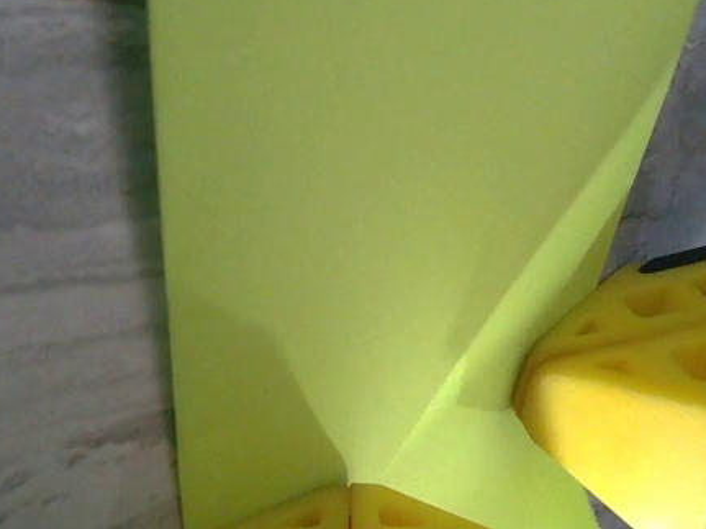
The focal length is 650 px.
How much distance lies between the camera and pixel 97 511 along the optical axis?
61 mm

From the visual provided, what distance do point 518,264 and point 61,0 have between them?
0.077 metres

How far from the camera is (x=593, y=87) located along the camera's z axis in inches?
3.87

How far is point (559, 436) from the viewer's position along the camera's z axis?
0.369 ft

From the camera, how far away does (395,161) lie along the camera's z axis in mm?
72

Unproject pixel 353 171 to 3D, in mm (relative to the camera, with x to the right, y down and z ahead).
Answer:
(0, -10, 67)

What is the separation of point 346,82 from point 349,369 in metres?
0.035

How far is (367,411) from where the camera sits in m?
0.086

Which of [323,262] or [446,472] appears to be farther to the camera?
[446,472]

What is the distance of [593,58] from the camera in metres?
0.095

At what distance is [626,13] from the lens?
0.097m

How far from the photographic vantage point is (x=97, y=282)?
52 millimetres

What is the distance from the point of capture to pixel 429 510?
8.0 cm

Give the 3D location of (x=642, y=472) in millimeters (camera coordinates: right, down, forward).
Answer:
(47, 34, 104)

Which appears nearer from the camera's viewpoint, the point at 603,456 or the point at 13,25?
the point at 13,25

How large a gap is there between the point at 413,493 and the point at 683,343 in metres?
0.051

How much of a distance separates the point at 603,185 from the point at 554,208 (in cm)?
1.7

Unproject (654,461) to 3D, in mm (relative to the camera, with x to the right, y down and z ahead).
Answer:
(48, 31, 102)

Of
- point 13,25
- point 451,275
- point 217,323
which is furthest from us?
point 451,275

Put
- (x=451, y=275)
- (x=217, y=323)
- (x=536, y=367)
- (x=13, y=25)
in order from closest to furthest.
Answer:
(x=13, y=25)
(x=217, y=323)
(x=451, y=275)
(x=536, y=367)

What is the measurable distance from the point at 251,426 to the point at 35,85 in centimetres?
4.2

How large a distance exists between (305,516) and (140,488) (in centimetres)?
2.4
